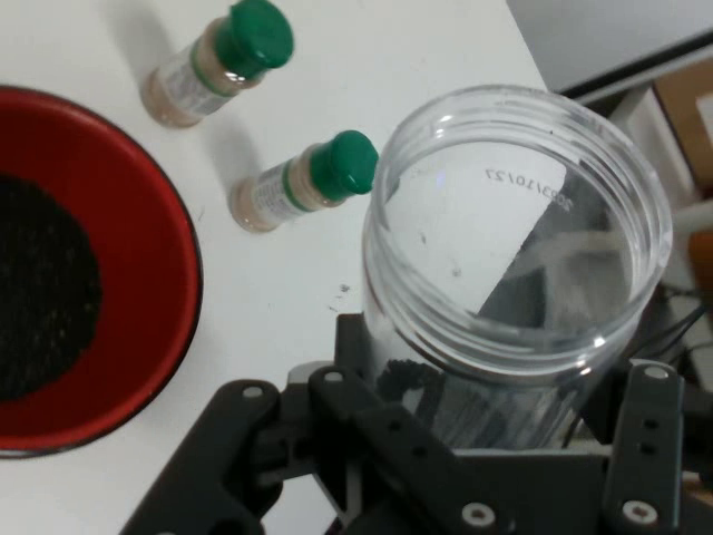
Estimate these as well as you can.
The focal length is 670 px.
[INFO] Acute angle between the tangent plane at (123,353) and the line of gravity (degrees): 23
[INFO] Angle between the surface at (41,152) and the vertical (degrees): 24
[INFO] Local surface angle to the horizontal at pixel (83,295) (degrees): 21
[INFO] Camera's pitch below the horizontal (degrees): 46
